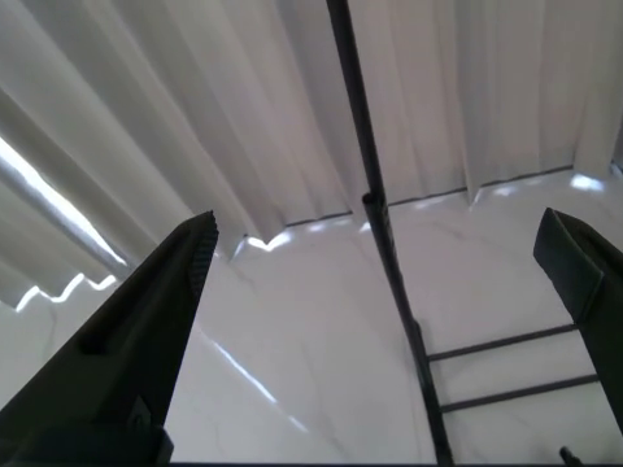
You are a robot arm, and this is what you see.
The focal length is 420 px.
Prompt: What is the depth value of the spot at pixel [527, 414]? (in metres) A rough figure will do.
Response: approx. 1.00 metres

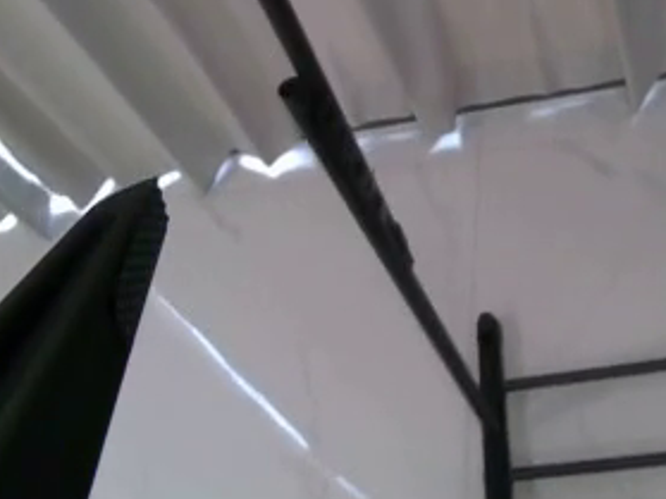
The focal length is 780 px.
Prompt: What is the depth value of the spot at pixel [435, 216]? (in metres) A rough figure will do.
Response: approx. 1.46 metres

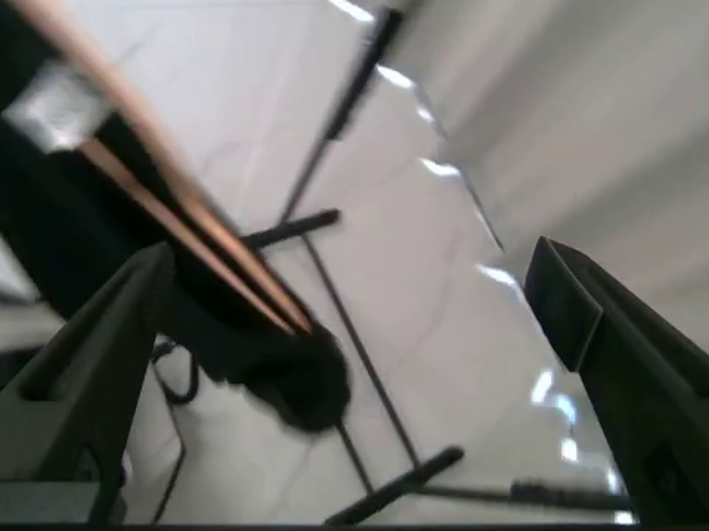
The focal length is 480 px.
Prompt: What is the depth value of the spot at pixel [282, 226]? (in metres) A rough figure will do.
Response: approx. 1.26 metres

